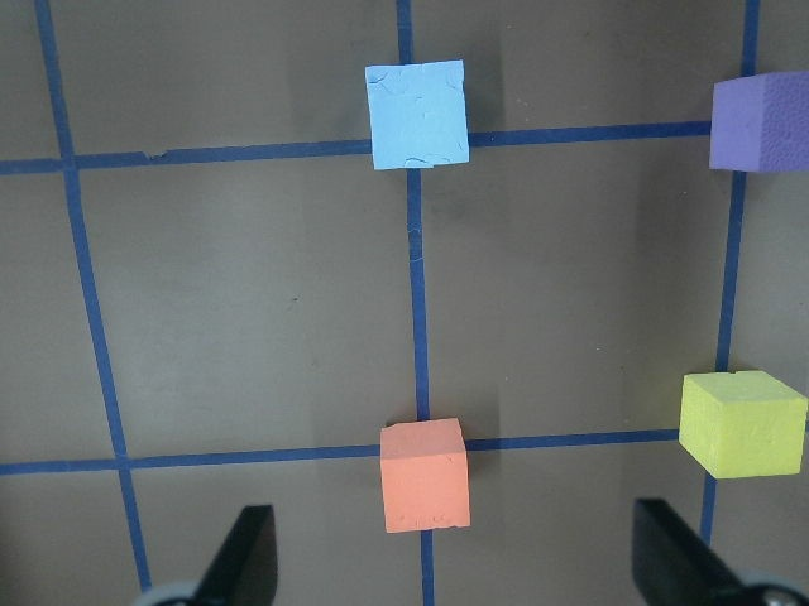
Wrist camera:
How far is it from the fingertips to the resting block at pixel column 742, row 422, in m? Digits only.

0.334

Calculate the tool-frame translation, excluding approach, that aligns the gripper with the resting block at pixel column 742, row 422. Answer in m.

right: 0.220 and down: 0.050

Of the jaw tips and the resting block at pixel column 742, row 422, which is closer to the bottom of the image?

the jaw tips

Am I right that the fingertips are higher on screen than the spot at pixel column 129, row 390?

no

